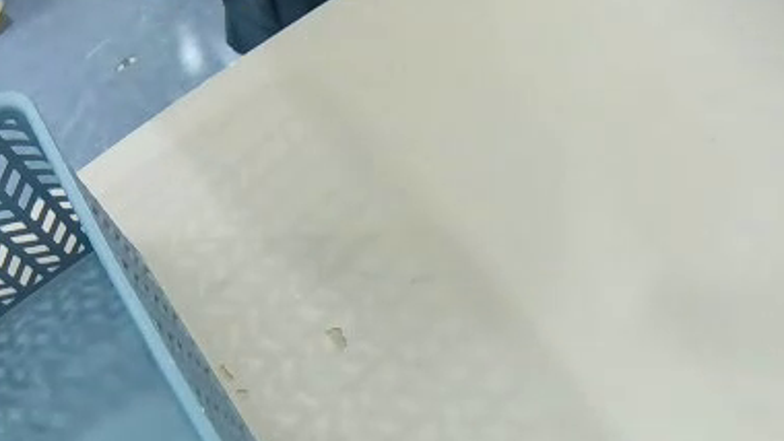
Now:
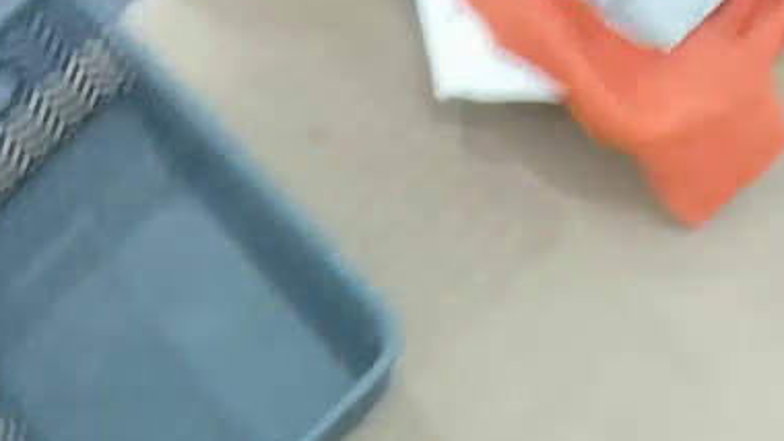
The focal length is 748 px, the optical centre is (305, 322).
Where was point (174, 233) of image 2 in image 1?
[137, 431]
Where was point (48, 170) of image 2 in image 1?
[9, 317]
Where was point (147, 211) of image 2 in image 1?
[111, 395]
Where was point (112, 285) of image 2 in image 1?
out of view
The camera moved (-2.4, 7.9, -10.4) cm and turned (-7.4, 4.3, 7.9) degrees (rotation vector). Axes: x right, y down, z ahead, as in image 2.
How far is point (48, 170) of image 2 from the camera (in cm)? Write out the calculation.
In image 1: (9, 317)
Lens distortion: too large to triangulate
Depth by eye: about 50.3 cm
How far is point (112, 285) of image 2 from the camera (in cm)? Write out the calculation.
In image 1: out of view, so can't triangulate
Depth by eye: about 47.8 cm
